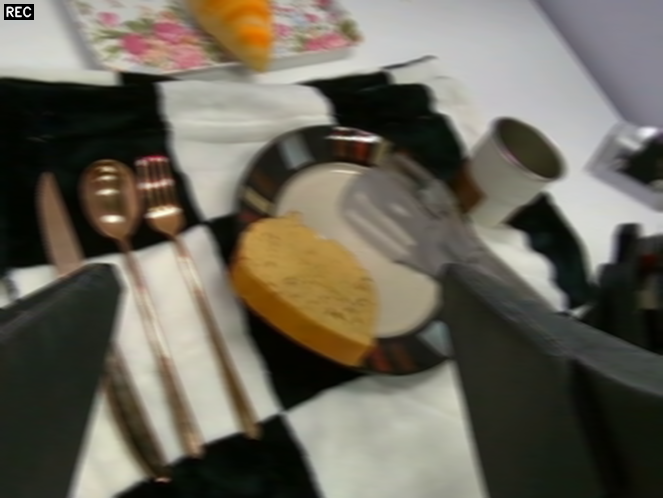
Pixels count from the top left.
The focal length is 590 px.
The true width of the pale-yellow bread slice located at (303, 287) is 0.112 m.
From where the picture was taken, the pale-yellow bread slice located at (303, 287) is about 0.395 m away.
